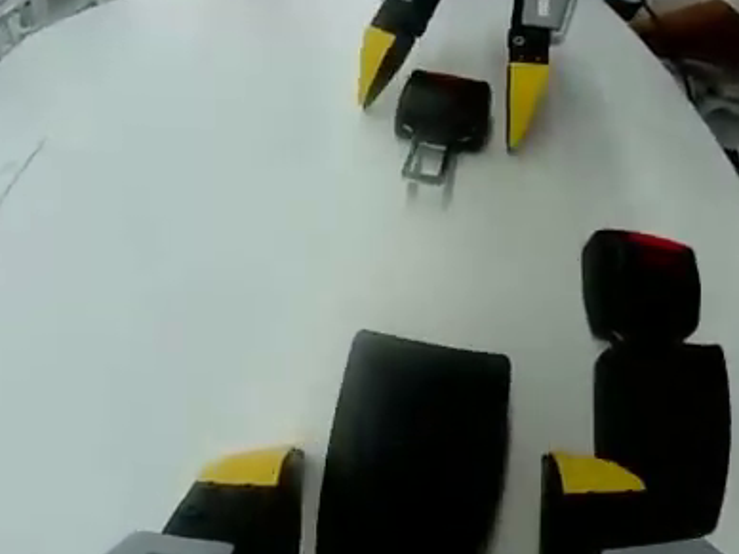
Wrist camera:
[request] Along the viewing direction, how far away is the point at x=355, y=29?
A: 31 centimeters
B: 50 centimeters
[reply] A
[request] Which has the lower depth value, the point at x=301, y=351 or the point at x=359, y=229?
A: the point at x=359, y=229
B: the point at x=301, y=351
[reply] B
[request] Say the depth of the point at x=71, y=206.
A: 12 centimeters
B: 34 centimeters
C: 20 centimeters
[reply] C
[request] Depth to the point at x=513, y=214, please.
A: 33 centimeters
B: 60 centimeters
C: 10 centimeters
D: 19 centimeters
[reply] D
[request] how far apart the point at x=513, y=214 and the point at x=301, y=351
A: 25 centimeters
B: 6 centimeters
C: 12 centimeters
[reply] C
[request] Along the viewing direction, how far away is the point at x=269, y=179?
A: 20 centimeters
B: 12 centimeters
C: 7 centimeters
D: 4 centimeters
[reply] A
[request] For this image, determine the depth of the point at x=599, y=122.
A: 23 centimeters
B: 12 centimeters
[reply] A
